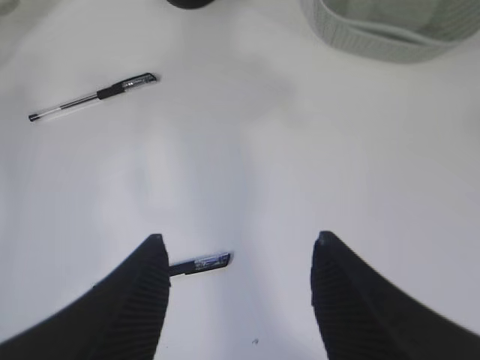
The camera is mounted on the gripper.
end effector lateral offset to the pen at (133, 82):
Left: 11 centimeters
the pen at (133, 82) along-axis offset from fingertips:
32 centimeters
